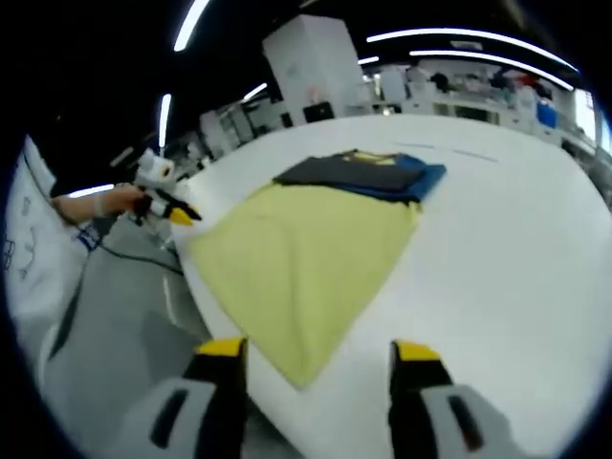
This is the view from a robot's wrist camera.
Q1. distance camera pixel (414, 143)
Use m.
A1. Roughly 0.438 metres

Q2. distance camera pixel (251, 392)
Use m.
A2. Roughly 0.130 metres

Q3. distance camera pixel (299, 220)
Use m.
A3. Roughly 0.298 metres

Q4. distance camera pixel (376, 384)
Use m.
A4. Roughly 0.113 metres

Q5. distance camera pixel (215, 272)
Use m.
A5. Roughly 0.268 metres

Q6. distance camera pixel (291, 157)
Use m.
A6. Roughly 0.629 metres

